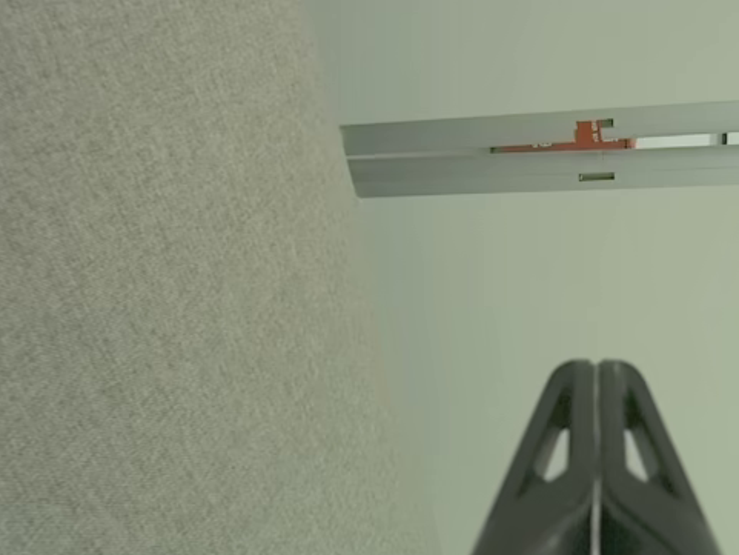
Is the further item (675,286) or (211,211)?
(675,286)

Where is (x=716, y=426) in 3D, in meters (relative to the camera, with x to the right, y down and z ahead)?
(0.408, 0.174, 0.821)

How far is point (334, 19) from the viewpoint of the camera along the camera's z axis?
2.381 ft

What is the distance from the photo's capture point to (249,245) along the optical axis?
31.0 centimetres

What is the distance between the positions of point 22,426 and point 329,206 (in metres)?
0.214

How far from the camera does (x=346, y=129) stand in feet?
2.553

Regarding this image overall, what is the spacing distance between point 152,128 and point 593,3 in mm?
508

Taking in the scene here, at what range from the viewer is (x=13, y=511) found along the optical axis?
0.198 metres

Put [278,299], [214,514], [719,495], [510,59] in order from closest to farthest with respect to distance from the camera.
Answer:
[214,514]
[278,299]
[510,59]
[719,495]

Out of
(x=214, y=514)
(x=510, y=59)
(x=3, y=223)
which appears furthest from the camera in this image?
(x=510, y=59)

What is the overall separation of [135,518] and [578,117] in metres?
0.580

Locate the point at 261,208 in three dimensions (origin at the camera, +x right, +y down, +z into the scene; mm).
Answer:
(-39, -27, 320)

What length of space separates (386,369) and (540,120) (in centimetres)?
35.9

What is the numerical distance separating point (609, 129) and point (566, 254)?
14.0 cm

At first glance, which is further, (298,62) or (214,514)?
(298,62)

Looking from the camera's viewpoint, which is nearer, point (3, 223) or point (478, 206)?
point (3, 223)

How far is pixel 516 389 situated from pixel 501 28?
1.317 feet

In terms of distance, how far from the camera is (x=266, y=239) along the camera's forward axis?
0.322 m

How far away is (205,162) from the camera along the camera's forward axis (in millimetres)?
285

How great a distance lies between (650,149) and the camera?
693mm

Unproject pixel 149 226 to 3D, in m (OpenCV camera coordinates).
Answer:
(-0.064, -0.015, 0.254)

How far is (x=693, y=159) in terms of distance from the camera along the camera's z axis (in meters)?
0.683

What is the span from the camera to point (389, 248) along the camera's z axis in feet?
2.711
